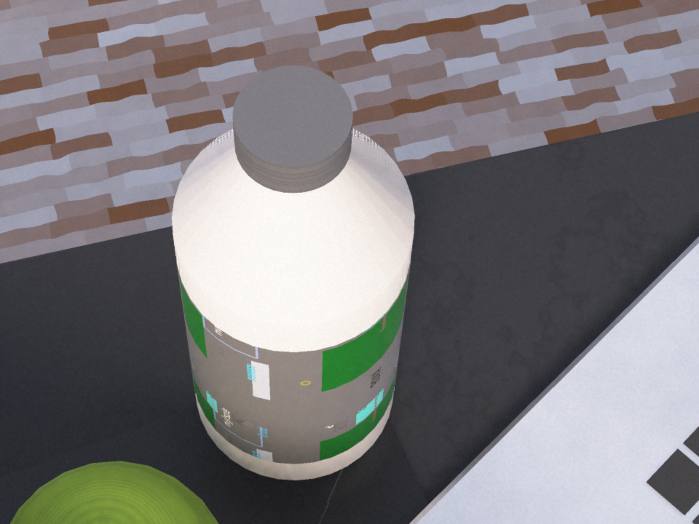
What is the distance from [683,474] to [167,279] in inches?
7.41

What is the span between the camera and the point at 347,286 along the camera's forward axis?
440mm

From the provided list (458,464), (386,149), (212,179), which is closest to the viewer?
(212,179)

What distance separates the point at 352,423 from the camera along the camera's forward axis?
1.694ft

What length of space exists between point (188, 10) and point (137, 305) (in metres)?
0.879

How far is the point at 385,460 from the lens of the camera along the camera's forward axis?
55.0 centimetres

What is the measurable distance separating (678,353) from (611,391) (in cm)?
2.7

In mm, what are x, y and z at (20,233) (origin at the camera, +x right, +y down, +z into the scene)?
(-261, -22, 1314)

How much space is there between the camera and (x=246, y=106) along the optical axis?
0.413 metres

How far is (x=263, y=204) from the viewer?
0.425 m

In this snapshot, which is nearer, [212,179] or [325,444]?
[212,179]

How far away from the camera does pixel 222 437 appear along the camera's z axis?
537 millimetres

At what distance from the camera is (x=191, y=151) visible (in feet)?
4.444

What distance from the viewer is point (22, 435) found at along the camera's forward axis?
0.552 meters

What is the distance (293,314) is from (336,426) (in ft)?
0.267

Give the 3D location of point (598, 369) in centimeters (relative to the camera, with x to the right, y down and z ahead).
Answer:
(8.3, 3.6, 55.4)

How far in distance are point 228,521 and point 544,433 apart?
0.351 ft

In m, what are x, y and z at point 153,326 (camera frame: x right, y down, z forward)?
(-0.067, 0.022, 0.572)

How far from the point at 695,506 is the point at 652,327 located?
6.5 cm

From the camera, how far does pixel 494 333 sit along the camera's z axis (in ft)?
1.883

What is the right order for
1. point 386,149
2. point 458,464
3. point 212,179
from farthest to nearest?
1. point 386,149
2. point 458,464
3. point 212,179

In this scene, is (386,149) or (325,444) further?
(386,149)
